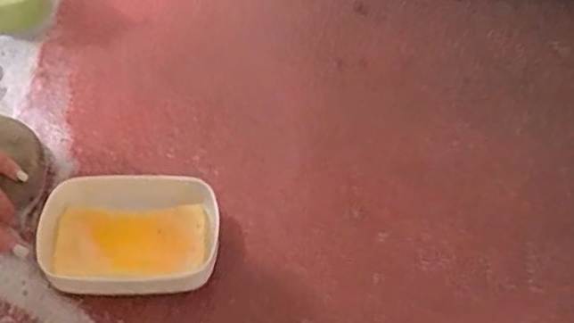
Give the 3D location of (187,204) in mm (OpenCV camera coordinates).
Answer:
(-75, 32, 458)

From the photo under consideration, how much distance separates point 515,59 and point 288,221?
0.970ft

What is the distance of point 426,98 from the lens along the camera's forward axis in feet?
1.876

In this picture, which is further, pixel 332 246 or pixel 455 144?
pixel 455 144

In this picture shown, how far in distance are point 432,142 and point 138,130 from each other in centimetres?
25.6

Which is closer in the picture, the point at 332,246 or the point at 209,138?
the point at 332,246

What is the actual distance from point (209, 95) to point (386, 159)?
171 millimetres

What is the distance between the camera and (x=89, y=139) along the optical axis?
514mm

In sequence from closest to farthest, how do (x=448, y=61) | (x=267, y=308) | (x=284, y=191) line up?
1. (x=267, y=308)
2. (x=284, y=191)
3. (x=448, y=61)

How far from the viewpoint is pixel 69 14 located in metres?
0.597

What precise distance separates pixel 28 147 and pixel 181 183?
12.7 centimetres

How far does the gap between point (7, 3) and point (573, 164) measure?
20.65 inches

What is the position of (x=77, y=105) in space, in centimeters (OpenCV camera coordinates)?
(-18.3, -4.9, 53.3)

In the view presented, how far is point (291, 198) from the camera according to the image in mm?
495

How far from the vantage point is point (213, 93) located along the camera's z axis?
0.561m

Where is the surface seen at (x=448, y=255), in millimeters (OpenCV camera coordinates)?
(124, 72, 466)

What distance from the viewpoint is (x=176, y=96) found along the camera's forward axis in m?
0.549

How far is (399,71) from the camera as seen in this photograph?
60.3 cm

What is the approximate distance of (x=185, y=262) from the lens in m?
0.451

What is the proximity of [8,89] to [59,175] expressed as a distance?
111mm

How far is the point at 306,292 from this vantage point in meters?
0.447

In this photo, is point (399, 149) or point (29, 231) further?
point (399, 149)

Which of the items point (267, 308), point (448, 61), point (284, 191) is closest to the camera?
point (267, 308)
